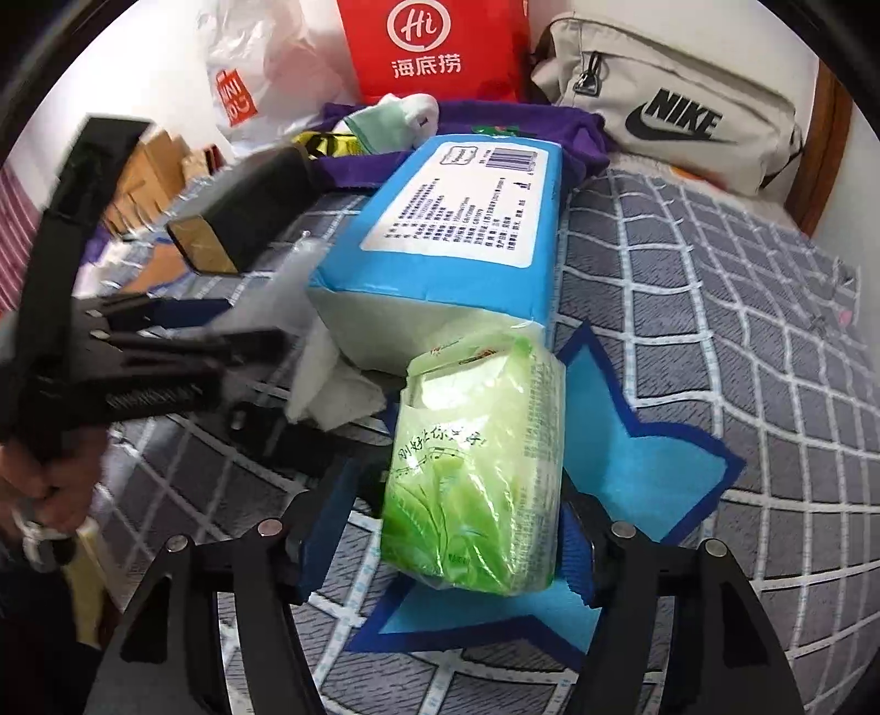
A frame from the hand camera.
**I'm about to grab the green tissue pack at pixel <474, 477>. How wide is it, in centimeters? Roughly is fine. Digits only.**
5

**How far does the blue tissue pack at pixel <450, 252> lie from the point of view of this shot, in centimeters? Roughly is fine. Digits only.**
11

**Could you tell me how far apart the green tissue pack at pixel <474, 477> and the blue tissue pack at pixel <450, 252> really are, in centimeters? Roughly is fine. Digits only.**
7

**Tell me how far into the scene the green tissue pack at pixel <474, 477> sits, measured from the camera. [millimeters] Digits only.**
85

